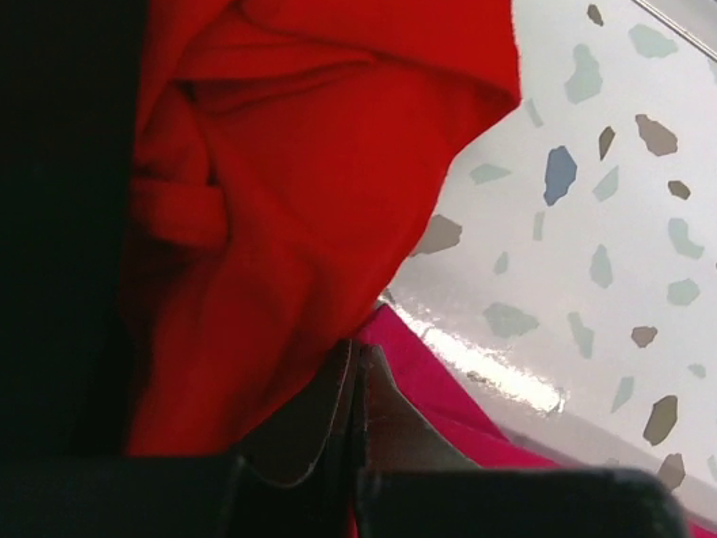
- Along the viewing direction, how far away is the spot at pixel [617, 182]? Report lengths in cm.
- Estimated at 19.1 cm.
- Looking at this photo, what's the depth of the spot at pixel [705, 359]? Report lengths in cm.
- Maybe 19.8 cm.
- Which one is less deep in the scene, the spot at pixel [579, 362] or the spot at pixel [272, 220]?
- The spot at pixel [272, 220] is closer.
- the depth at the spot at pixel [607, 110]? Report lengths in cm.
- Close to 19.0 cm.
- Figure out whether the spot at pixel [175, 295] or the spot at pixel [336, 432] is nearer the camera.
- Closer: the spot at pixel [336, 432]
